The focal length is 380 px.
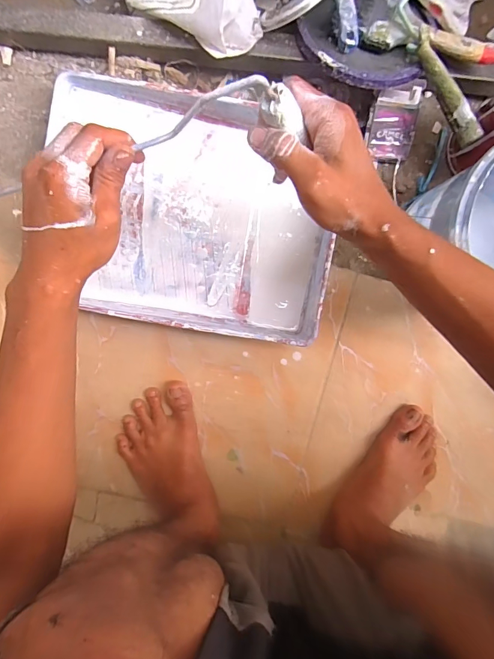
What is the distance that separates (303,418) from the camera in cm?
57.4

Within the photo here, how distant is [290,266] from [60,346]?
31.7 centimetres

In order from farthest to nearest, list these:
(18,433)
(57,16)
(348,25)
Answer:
(57,16)
(348,25)
(18,433)

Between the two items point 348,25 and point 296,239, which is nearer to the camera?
point 348,25

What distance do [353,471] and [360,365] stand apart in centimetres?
15.8

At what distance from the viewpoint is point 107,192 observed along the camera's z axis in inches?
11.98

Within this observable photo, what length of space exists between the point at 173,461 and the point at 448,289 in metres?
0.408

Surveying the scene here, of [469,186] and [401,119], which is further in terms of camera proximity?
[401,119]

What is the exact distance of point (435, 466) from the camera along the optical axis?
22.92 inches

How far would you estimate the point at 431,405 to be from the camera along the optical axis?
0.580 meters

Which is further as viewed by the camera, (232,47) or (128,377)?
(128,377)

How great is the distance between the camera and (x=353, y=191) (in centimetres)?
27.8

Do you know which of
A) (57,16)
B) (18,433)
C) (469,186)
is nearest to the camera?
(18,433)

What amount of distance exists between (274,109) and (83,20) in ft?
1.178

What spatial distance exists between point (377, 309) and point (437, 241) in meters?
0.277

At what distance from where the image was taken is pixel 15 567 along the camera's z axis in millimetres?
307

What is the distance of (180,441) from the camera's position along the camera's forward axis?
53.6cm

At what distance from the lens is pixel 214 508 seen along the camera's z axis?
523mm

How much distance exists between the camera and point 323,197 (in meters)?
0.272

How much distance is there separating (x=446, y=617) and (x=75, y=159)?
0.399 metres

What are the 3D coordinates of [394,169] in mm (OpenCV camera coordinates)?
(207, -224, 524)

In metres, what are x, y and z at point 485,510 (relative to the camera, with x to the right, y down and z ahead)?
(0.376, 0.284, 0.619)

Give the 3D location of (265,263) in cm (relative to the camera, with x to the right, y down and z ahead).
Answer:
(2.6, -9.2, 52.4)
